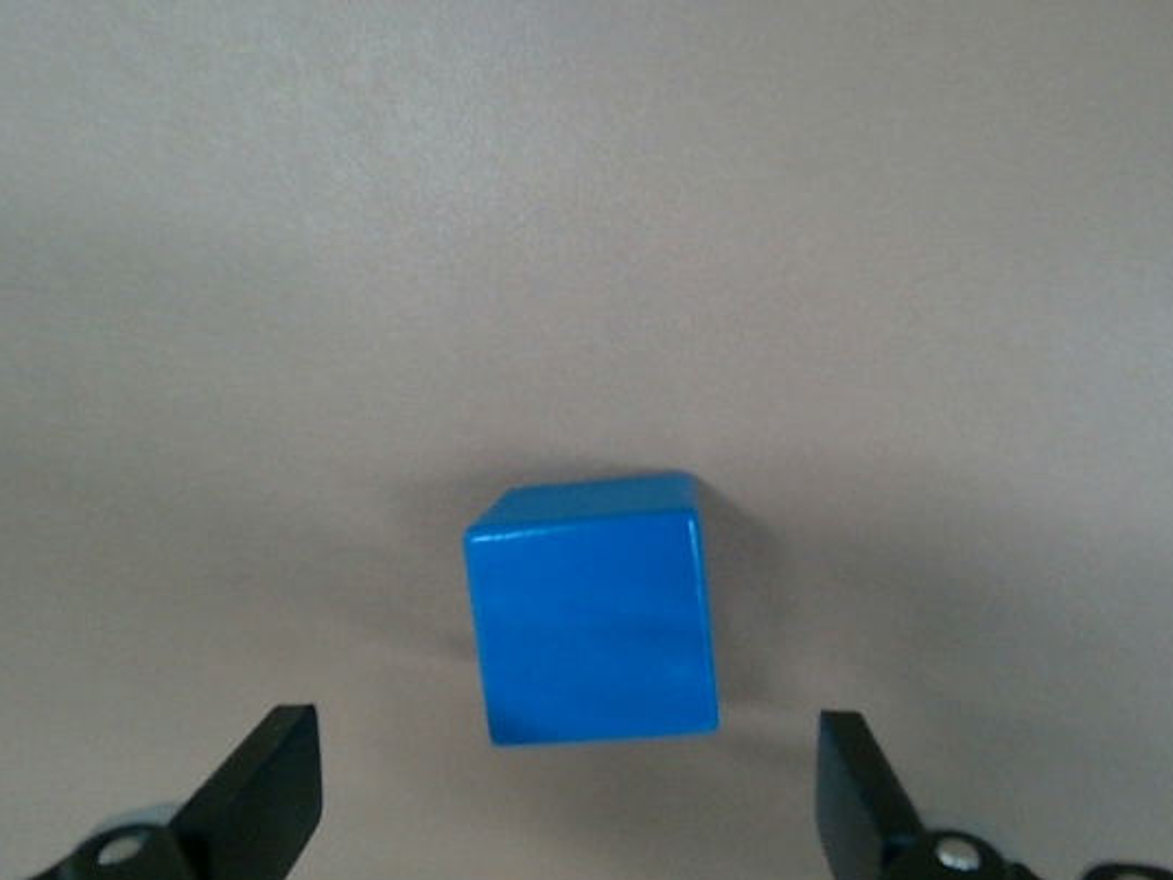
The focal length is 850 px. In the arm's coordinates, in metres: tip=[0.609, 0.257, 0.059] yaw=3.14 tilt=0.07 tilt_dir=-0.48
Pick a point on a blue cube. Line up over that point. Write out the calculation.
Blue cube: pixel (594, 607)
Where the gripper would land: (586, 699)
Gap right in the picture ≈ 0.002 m
Gap up in the picture ≈ 0.020 m
Picture right, in the arm's axes = (cos(yaw), sin(yaw)) = (cos(3.14), sin(3.14)) = (-1.000, 0.002)
Picture up, in the arm's axes = (-sin(yaw), cos(yaw)) = (-0.002, -1.000)
Move = gap right × picture right + gap up × picture up = 0.002 × (-1.000, 0.002) + 0.020 × (-0.002, -1.000) = (-0.002, -0.020) m
New position = tip + move = (0.609, 0.257) + (-0.002, -0.020) = (0.607, 0.237) m
Distance to move = √((-0.002)² + (-0.020)²) = 0.02010 m
Lined up already (within 0.02 m)? 0.02010 ≥ 0.02, so no
